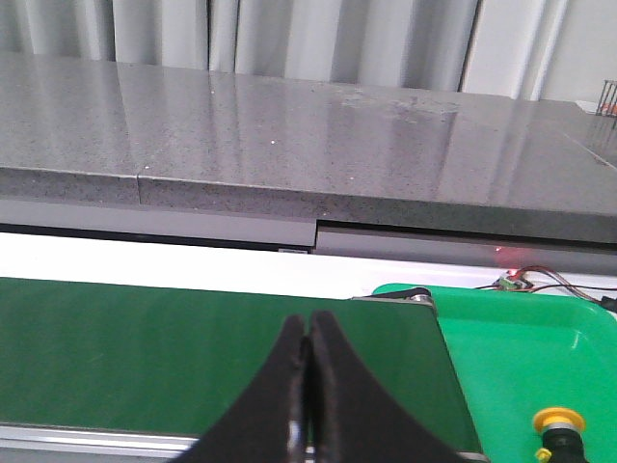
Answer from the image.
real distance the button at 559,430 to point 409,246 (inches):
11.6
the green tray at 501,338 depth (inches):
20.1
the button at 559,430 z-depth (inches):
14.8
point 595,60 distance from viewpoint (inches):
43.4
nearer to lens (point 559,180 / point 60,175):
point 60,175
